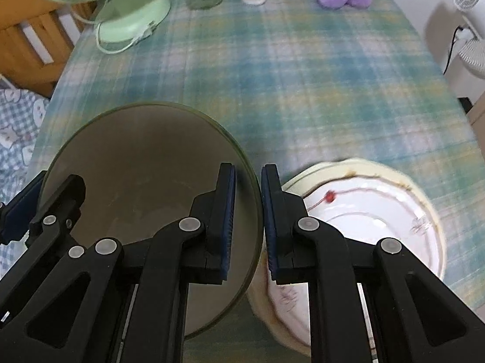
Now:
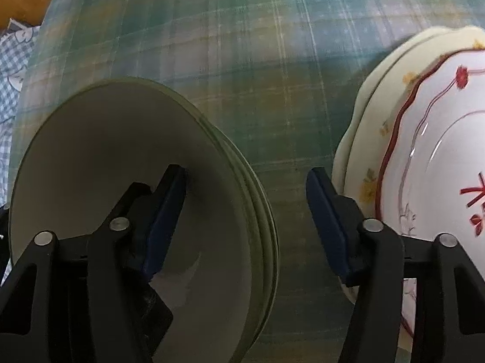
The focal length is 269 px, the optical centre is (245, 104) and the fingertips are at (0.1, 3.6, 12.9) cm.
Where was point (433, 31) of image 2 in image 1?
[321, 165]
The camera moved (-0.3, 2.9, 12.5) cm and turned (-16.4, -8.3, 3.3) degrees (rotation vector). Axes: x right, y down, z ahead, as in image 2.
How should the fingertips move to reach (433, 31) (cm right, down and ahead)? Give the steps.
Match in image 1: (321, 165)
Lens distortion: too large to triangulate
Depth by eye ≈ 13.7 cm
Right of the camera ≈ 12.0 cm
Down from the camera ≈ -4.7 cm
From the fingertips = (right, down, depth) − fingertips = (12.0, -4.7, 13.7) − (0.1, 3.6, 12.9) = (11.9, -8.3, 0.8) cm
Is that point where the fingertips would close? no
